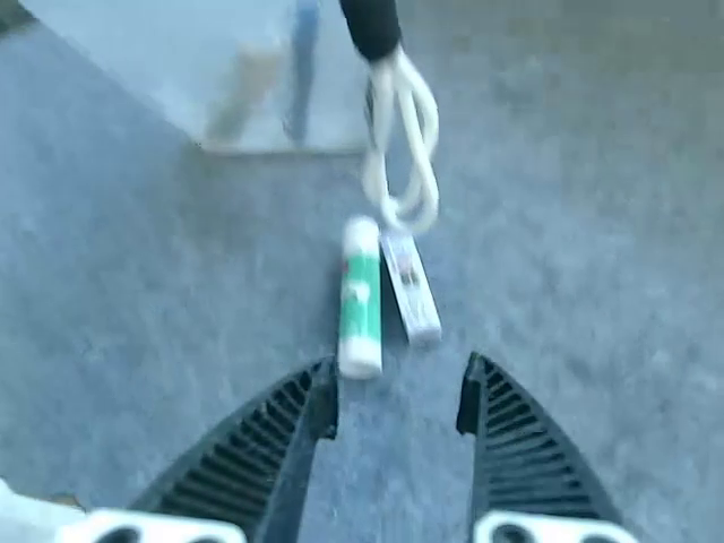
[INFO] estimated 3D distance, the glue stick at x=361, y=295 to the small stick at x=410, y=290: 2.3 centimetres.
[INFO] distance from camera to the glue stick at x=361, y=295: 23.6 centimetres.
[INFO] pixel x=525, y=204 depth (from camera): 27.5 centimetres.
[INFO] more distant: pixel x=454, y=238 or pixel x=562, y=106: Pixel x=562, y=106.
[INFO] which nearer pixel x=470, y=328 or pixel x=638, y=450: Pixel x=638, y=450.
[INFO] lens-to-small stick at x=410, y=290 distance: 23.9 centimetres.
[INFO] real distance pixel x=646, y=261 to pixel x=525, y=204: 6.5 centimetres.
